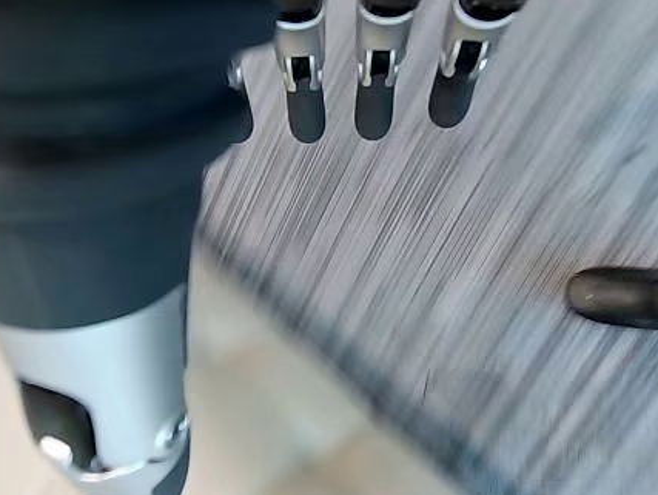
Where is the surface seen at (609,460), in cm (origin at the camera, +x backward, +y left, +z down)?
(-62.0, -32.5, 24.8)

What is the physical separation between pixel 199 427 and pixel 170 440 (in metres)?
0.483

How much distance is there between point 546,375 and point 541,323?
65 millimetres

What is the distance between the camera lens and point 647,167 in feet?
1.976

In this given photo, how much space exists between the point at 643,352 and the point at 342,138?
0.483 metres

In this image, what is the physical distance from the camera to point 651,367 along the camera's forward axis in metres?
0.601

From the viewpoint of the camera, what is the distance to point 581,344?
2.077 ft

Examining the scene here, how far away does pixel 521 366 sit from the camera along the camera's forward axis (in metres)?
0.664

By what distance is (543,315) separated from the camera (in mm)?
653

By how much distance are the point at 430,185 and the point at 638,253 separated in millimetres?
256

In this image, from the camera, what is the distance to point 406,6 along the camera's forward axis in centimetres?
13.4

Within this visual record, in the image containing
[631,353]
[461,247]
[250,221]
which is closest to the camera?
[631,353]

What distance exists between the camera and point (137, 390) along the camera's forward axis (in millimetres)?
64

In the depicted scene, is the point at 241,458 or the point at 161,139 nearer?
the point at 161,139

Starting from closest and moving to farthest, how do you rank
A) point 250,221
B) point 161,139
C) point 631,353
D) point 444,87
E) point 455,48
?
point 161,139 < point 455,48 < point 444,87 < point 631,353 < point 250,221

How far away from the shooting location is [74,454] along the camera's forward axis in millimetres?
66

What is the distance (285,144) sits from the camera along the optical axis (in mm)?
848

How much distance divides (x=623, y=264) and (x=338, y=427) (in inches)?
15.26

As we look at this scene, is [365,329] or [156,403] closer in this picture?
[156,403]

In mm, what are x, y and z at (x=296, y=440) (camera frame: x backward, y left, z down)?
(-557, 38, 217)

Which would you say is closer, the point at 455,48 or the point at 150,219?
the point at 150,219

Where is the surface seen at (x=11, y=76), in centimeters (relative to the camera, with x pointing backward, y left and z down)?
(-3.8, 2.7, -1.4)
